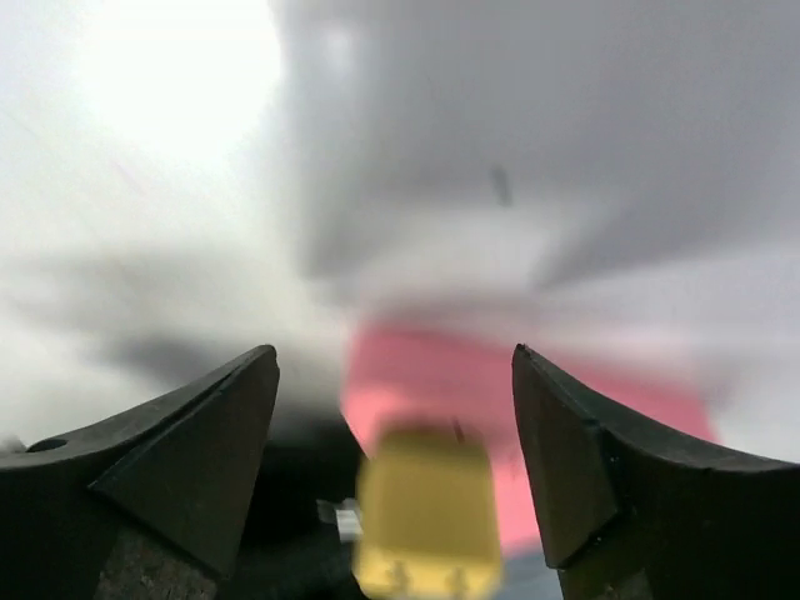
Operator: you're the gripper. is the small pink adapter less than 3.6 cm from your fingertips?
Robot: yes
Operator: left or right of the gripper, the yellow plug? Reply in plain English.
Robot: My answer: right.
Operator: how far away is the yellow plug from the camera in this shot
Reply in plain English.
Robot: About 15.1 cm from the camera.
